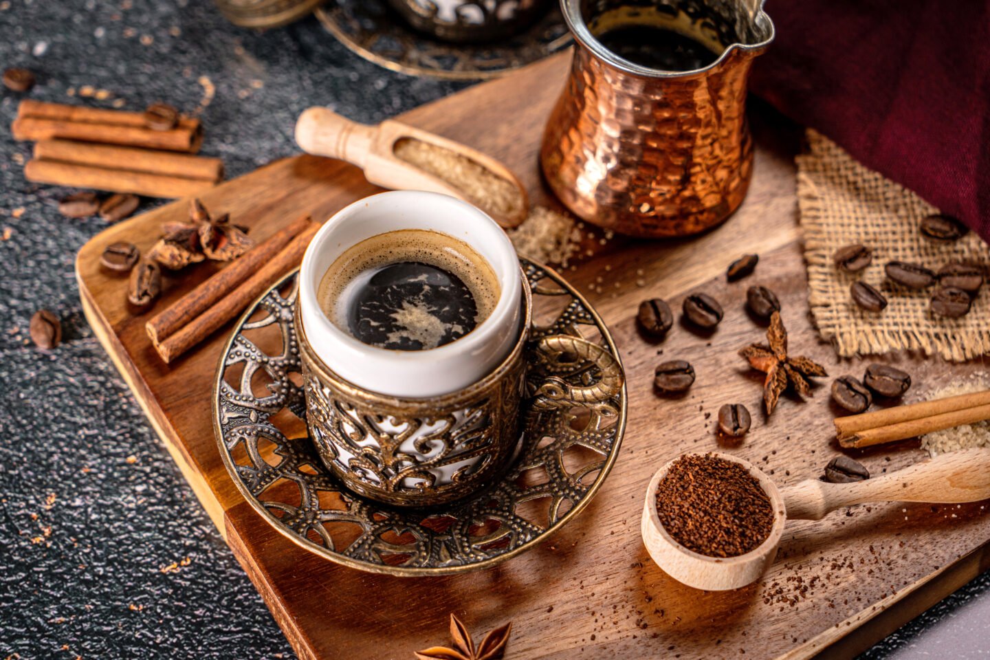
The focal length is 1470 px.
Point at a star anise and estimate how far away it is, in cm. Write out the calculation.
Position in the image: (780, 365)
Endpoints: (771, 315), (803, 396)
Size in the image = sqrt((803 - 771)^2 + (396 - 315)^2) = 87 px
Physical size: about 2.6 cm
Distance = focal length * physical size / size in the image = 1470 * 2.6 / 87 = 43.9 cm
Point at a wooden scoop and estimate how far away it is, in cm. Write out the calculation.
Position in the image: (389, 163)
Endpoints: (296, 122), (528, 201)
Size in the image = sqrt((528 - 296)^2 + (201 - 122)^2) = 245 px
Physical size: about 8.1 cm
Distance = focal length * physical size / size in the image = 1470 * 8.1 / 245 = 48.6 cm
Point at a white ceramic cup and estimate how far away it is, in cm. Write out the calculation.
Position in the image: (412, 362)
Endpoints: (317, 234), (503, 358)
Size in the image = sqrt((503 - 317)^2 + (358 - 234)^2) = 224 px
Physical size: about 5.7 cm
Distance = focal length * physical size / size in the image = 1470 * 5.7 / 224 = 37.4 cm
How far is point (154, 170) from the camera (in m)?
0.530
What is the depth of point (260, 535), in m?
0.415
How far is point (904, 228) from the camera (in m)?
0.489
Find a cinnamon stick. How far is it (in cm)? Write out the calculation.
Position in the image: (110, 133)
Endpoints: (11, 126), (201, 139)
Size in the image = sqrt((201 - 11)^2 + (139 - 126)^2) = 190 px
Physical size: about 7.0 cm
Distance = focal length * physical size / size in the image = 1470 * 7.0 / 190 = 54.2 cm
